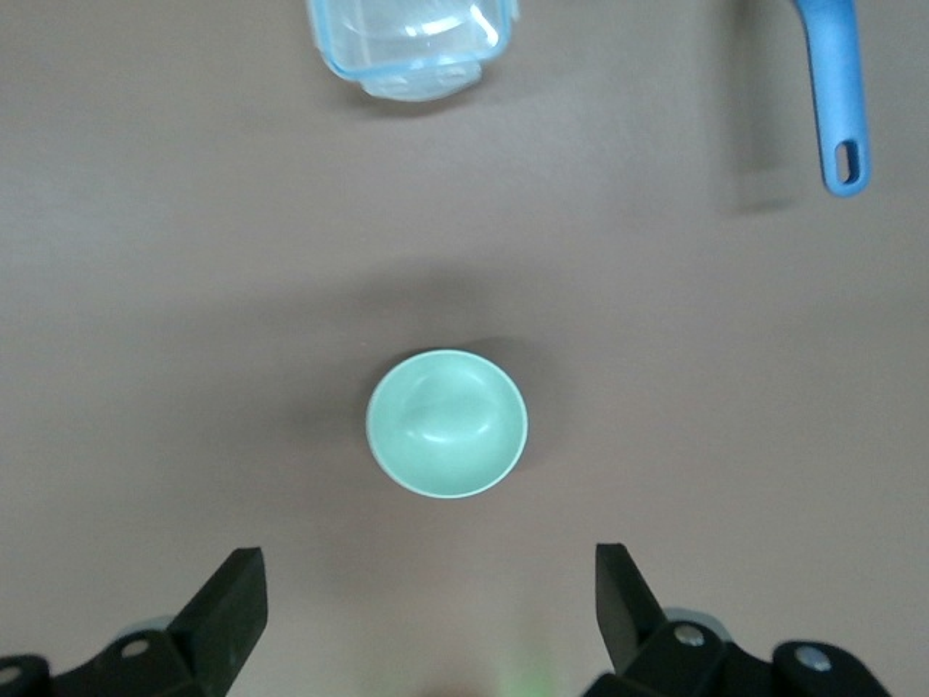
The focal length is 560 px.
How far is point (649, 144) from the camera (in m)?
0.457
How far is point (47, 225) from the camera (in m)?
0.480
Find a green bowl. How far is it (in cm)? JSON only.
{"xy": [446, 413], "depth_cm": 51.6}
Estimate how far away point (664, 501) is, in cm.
54.5
